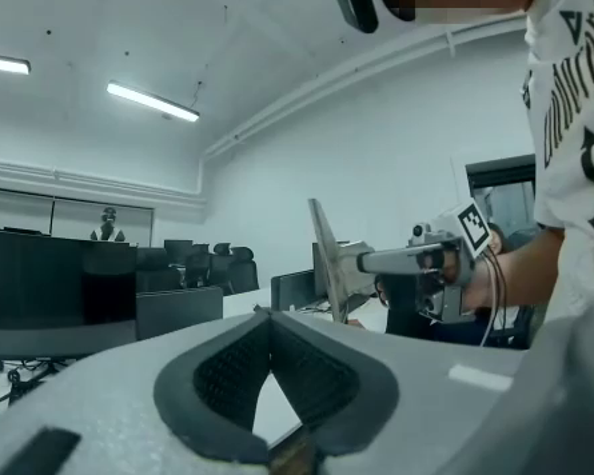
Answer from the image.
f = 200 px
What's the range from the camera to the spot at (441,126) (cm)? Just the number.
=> 148.3
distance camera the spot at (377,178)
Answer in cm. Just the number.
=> 189.8
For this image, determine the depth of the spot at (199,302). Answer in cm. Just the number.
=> 81.0
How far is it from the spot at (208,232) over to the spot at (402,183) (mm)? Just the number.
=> 3527
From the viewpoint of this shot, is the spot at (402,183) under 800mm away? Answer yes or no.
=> no
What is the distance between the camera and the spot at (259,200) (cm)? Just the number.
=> 293.6
